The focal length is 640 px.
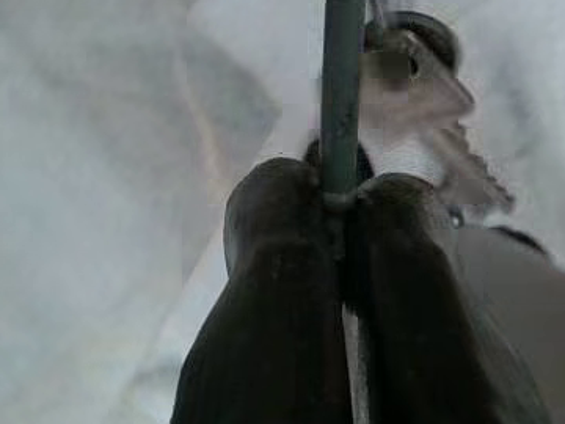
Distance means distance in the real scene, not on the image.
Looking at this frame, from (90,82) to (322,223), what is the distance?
59.8 cm

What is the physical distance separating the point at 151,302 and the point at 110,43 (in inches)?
10.48

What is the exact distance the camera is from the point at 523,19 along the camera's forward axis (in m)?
0.607

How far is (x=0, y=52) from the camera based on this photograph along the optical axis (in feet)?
2.081

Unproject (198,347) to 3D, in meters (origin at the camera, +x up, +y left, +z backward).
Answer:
(-0.014, 0.009, -0.068)

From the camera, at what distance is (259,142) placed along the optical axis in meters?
0.635

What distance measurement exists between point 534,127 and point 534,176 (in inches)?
1.90

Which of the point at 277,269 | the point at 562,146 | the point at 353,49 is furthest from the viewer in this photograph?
the point at 562,146

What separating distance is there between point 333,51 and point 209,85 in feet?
1.800

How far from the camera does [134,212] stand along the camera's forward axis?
2.158 feet

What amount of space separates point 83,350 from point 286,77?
0.358m

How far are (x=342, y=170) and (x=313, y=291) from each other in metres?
0.028

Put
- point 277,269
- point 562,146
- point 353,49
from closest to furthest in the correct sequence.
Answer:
point 277,269 < point 353,49 < point 562,146

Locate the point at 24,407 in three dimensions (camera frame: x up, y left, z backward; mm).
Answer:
(-211, 280, -711)

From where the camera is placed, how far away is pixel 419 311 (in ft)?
0.216

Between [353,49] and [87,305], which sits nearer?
[353,49]

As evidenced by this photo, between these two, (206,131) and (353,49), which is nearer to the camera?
(353,49)

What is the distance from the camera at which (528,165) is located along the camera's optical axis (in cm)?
63.3

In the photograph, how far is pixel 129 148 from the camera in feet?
2.115

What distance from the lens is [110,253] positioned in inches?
26.30

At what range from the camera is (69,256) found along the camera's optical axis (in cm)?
67.1

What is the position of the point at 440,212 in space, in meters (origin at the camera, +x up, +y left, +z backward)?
(0.000, -0.021, -0.087)
